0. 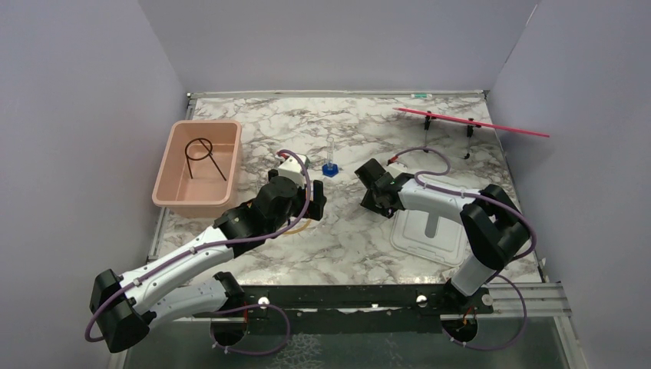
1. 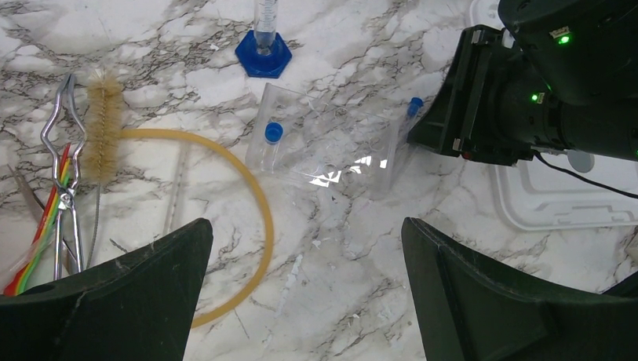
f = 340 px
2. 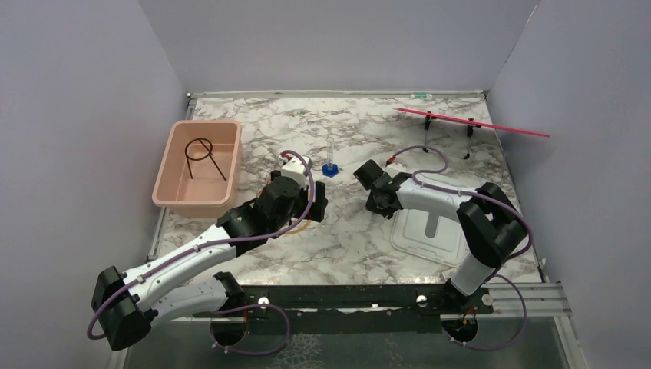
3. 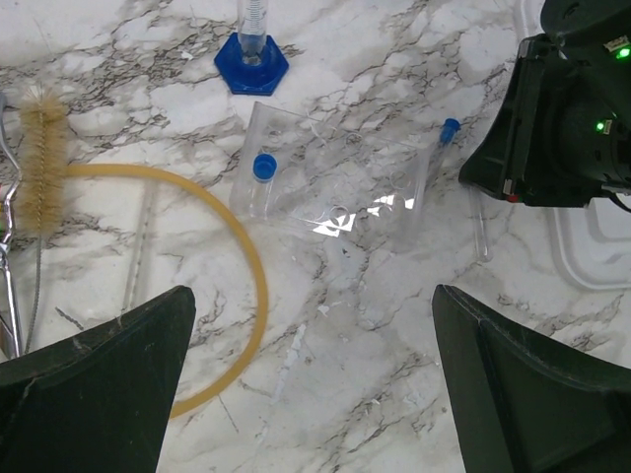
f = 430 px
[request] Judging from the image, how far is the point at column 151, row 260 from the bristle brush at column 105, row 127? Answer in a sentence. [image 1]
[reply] The distance separating the point at column 151, row 260 and the bristle brush at column 105, row 127 is roughly 245 mm.
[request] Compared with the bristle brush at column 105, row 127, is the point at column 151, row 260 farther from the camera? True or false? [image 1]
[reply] False
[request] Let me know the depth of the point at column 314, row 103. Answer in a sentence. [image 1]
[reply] The point at column 314, row 103 appears at a camera distance of 354 mm.
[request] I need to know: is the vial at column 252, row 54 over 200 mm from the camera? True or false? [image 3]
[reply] True
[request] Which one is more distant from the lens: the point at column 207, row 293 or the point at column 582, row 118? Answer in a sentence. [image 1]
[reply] Depth comparison of the point at column 207, row 293 and the point at column 582, row 118: the farther is the point at column 207, row 293.
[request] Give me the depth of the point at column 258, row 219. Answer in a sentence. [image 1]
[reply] The distance between the lens and the point at column 258, row 219 is 318 mm.
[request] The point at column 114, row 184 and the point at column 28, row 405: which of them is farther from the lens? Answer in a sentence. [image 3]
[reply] Depth comparison of the point at column 114, row 184 and the point at column 28, row 405: the farther is the point at column 114, row 184.
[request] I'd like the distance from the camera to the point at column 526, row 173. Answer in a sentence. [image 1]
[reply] The depth of the point at column 526, row 173 is 366 mm.
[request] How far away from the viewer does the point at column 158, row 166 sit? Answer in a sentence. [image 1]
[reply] The estimated depth of the point at column 158, row 166 from the camera is 312 mm.
